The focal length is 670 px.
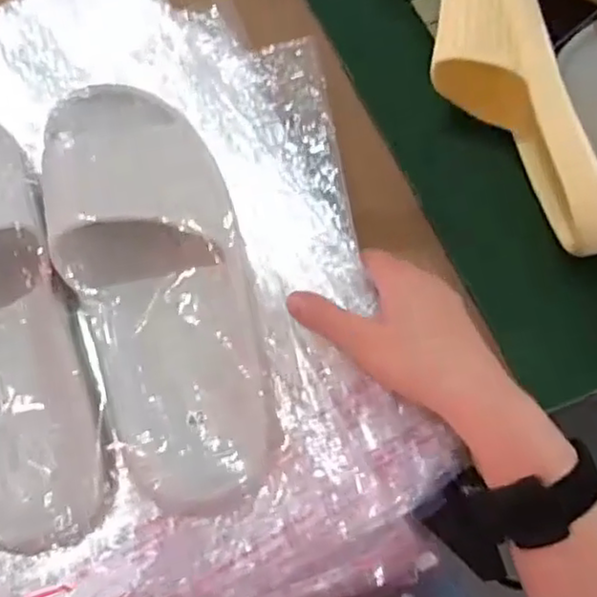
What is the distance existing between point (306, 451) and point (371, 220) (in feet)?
0.695

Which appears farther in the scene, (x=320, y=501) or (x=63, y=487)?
(x=320, y=501)

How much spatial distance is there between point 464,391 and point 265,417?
11.9cm

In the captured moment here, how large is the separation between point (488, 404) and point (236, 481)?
153 millimetres

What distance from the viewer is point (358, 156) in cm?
56.1

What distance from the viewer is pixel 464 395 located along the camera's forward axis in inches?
15.70

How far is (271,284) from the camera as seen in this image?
45.0 centimetres

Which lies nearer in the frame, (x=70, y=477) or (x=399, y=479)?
(x=70, y=477)

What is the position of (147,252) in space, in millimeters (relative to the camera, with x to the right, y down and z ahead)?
(-91, -29, 388)

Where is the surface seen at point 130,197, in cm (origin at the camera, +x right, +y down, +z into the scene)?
(-10.5, -6.4, 40.0)

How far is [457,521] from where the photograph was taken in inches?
16.76

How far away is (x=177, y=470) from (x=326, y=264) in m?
0.166

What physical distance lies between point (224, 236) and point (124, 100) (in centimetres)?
13.2

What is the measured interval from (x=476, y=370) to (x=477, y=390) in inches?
0.51

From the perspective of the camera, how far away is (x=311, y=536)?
40.9 cm

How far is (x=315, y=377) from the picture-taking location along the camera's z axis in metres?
0.431

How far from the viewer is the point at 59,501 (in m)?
0.374

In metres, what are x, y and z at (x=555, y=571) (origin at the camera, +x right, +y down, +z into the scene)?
(0.145, 0.154, 0.413)

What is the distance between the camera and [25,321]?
0.373 metres

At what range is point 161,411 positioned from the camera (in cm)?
40.0
